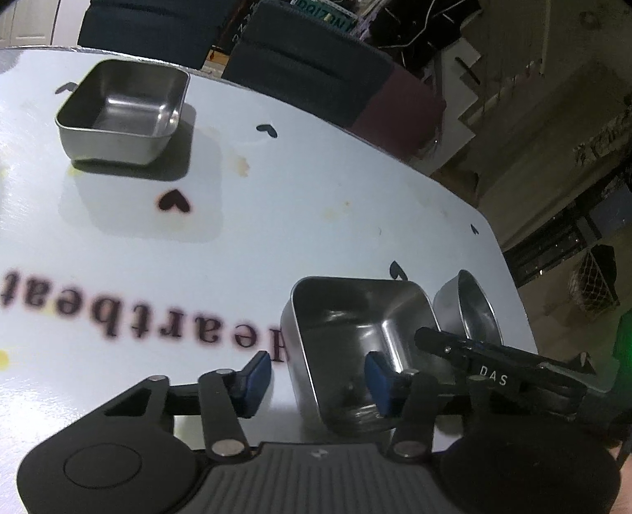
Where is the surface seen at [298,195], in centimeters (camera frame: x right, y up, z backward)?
(-1.8, 6.3, -31.0)

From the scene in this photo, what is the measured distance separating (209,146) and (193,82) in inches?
5.63

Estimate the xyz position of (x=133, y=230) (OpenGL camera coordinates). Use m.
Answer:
(-0.132, 0.022, -0.195)

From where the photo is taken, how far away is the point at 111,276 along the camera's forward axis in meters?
0.170

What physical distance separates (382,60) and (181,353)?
0.782m

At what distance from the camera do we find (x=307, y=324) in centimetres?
22.9

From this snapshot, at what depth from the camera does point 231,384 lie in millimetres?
98

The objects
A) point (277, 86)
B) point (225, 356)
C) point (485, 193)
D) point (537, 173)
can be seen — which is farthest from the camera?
point (485, 193)

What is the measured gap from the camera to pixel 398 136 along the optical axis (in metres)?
1.837

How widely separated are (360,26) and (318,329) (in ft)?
6.022

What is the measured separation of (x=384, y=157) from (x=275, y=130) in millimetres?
202

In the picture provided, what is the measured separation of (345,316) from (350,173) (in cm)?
21.4

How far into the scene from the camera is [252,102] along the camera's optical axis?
374 millimetres

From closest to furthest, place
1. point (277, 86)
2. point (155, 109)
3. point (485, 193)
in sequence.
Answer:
point (155, 109), point (277, 86), point (485, 193)

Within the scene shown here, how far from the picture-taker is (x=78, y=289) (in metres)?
0.152

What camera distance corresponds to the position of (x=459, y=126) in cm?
195.9

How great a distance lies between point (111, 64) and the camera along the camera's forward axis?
215 mm

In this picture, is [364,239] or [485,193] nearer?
[364,239]

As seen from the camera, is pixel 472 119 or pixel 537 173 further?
pixel 537 173

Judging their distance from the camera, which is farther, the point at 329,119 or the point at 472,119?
the point at 472,119

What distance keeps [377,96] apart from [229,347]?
1.715 meters

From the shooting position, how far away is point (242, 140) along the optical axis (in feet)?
1.033

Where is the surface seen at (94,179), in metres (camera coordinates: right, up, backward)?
(-0.178, 0.068, -0.196)
